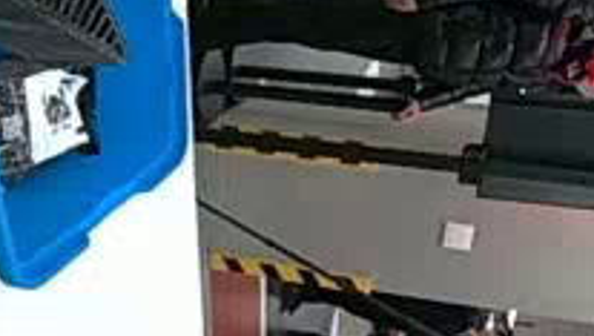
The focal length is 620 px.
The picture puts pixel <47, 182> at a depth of 45 centimetres.
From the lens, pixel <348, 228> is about 283 centimetres away.
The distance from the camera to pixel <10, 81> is 39 centimetres.
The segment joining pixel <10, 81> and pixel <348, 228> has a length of 249 centimetres.
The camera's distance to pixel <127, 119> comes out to 53 centimetres.
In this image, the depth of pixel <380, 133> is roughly 281 centimetres.
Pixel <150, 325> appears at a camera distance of 70 centimetres.
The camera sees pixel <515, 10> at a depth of 225 centimetres.
